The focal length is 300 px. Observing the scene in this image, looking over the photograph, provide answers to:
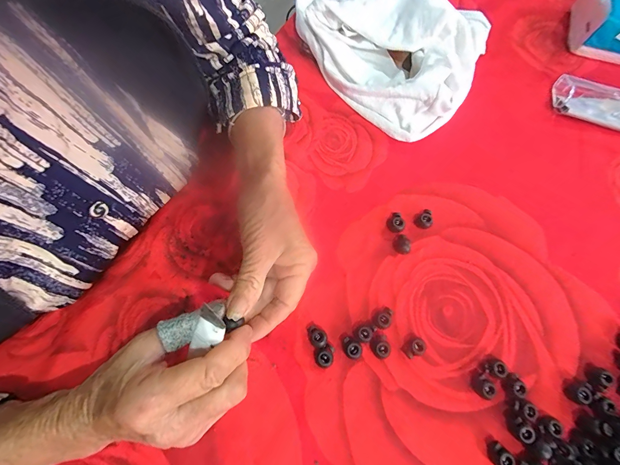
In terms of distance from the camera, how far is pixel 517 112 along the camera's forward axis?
1.144ft

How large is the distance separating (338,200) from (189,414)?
0.220 meters

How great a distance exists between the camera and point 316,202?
308mm

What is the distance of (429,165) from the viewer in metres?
0.324

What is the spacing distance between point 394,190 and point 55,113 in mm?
278

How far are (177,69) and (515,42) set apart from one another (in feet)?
1.357

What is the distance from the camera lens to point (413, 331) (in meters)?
0.268

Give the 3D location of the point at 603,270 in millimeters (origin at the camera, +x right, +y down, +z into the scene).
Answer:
(280, 36, 283)

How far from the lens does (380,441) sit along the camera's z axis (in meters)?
0.236

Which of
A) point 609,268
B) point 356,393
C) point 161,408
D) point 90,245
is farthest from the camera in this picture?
point 609,268

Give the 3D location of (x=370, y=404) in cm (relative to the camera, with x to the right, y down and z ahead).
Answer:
(5.0, 14.3, 24.7)

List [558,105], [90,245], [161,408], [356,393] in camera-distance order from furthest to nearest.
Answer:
[558,105] → [356,393] → [90,245] → [161,408]

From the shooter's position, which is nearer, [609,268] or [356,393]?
[356,393]

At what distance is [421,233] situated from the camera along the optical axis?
29.8 centimetres

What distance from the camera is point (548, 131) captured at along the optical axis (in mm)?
340

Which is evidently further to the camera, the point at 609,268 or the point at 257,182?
the point at 609,268

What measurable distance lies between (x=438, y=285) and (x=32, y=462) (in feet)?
1.076

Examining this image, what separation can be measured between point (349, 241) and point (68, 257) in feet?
0.754

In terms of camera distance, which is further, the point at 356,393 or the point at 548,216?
the point at 548,216

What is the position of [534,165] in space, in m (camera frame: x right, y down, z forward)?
(0.241, -0.072, 0.320)

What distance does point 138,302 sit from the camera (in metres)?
0.263

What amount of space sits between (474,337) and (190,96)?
0.328m

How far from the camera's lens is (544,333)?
26.9cm
